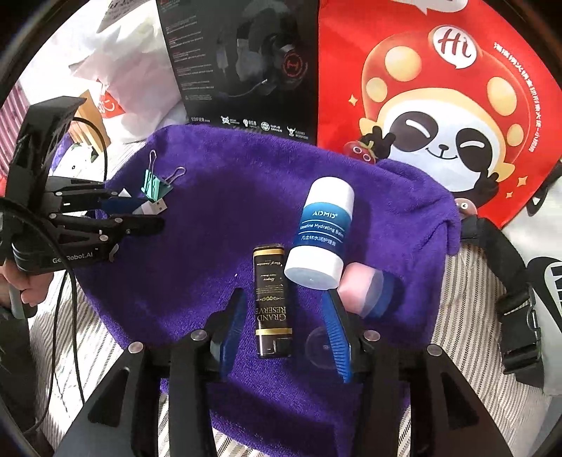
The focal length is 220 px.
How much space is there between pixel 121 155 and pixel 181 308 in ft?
1.07

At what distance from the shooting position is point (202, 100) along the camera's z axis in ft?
0.77

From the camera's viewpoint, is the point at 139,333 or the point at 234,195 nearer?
the point at 139,333

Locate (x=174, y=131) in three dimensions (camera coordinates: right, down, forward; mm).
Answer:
(-142, -138, 225)

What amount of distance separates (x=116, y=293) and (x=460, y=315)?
0.30 metres

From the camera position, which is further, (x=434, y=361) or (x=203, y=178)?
(x=203, y=178)

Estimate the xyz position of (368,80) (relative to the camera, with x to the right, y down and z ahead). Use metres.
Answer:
(0.064, -0.120, 0.123)

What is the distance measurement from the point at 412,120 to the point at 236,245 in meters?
0.17

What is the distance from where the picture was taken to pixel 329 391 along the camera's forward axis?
110 mm

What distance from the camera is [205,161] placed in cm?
22.0

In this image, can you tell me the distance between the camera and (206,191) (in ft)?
0.66

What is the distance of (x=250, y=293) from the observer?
148mm

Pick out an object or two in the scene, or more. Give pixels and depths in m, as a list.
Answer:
- purple towel (218,218): 0.183 m

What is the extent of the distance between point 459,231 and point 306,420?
0.18 metres

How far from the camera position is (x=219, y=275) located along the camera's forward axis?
156 millimetres

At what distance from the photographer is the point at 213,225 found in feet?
0.59

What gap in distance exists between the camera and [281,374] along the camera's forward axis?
119 mm

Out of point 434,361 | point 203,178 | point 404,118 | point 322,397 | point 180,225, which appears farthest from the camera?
point 203,178
